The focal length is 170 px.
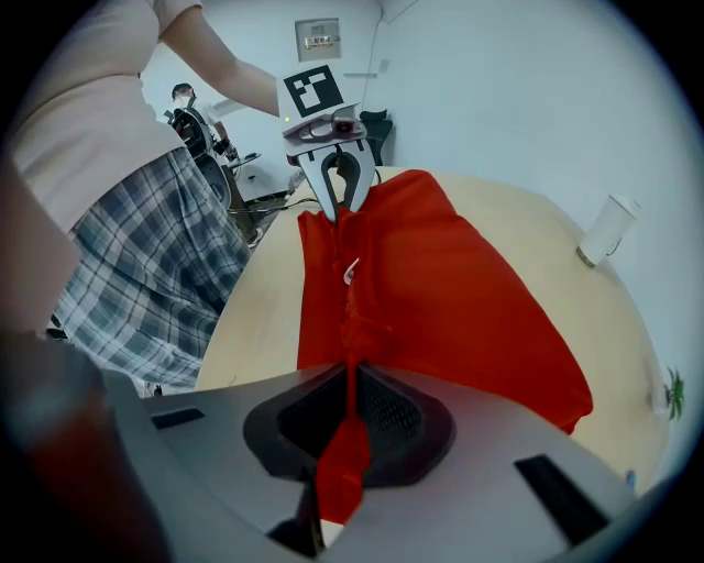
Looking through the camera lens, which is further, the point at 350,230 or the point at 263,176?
the point at 263,176

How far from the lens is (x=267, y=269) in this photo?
20.4 centimetres

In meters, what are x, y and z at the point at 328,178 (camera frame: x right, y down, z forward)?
(-0.032, -0.126, 0.185)

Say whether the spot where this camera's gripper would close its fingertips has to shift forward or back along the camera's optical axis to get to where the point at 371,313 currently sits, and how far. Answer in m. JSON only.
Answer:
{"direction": "forward", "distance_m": 0.034}

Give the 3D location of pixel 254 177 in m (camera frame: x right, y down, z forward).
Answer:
(-1.309, -1.366, 1.794)

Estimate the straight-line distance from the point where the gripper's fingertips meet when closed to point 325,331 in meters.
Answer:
0.043

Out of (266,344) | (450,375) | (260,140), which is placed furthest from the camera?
(260,140)

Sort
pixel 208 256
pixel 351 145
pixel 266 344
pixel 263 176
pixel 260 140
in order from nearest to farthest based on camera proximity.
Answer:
pixel 266 344 → pixel 351 145 → pixel 208 256 → pixel 260 140 → pixel 263 176

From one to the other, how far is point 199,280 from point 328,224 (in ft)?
0.707

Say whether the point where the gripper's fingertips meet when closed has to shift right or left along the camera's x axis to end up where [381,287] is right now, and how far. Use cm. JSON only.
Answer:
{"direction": "right", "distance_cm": 3.3}

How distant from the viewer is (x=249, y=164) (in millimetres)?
1647

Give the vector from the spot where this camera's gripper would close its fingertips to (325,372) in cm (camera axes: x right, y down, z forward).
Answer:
(-1.1, 0.2, -1.4)

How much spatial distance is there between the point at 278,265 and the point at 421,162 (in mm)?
1652

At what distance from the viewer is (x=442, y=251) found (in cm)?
17.8

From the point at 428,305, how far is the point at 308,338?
0.374 feet

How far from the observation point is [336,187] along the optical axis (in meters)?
0.359

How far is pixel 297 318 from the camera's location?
16.1 cm

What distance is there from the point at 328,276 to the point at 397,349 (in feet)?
0.315

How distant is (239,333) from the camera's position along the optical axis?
15.1cm

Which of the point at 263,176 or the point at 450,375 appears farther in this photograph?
the point at 263,176

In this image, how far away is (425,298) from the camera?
151mm

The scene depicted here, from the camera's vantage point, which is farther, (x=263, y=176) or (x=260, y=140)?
(x=263, y=176)

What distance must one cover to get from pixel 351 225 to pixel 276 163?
2.348 m

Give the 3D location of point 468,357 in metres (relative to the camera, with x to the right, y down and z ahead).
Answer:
(0.104, 0.071, 0.127)

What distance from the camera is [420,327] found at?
5.46 inches

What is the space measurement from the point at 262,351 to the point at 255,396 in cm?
9.8

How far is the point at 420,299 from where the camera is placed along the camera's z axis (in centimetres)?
15.1
